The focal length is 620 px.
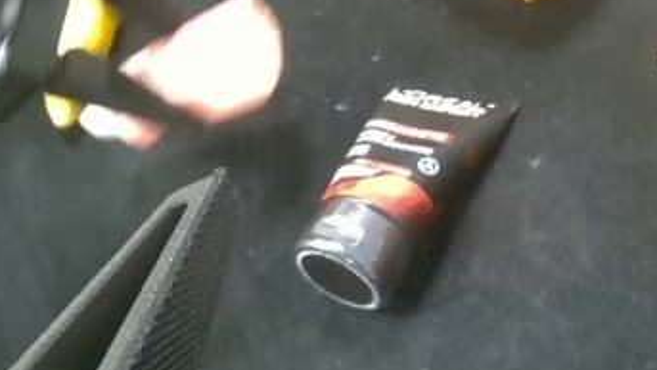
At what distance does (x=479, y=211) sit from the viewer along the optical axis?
0.293 metres

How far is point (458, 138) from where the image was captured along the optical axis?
0.295 m

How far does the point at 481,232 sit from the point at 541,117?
0.068 meters

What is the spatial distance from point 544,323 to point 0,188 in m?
0.356

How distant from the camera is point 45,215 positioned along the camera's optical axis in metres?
0.407

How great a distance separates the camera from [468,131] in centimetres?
29.9

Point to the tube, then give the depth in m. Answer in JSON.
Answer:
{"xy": [403, 192], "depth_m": 0.272}

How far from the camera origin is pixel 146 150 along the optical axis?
0.402m

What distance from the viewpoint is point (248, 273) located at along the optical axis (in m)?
0.329

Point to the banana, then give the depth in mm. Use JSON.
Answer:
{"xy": [89, 25], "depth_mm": 446}

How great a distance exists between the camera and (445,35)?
35.4cm

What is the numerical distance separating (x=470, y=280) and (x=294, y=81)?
6.71 inches

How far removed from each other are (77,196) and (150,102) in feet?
0.435

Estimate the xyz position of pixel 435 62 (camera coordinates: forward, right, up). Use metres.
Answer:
(0.348, 0.061, 0.068)

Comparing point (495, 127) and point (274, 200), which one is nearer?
point (495, 127)

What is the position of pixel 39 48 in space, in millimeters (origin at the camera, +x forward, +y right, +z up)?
(257, -108, 51)

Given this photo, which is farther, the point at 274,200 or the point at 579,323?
the point at 274,200

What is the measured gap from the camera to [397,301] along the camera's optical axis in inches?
11.33
